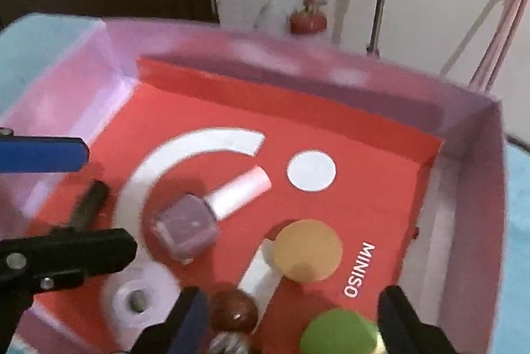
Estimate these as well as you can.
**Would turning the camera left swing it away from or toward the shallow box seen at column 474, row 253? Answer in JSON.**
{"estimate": "away from"}

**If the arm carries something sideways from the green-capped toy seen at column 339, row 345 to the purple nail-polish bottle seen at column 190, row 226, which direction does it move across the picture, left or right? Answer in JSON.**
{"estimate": "left"}

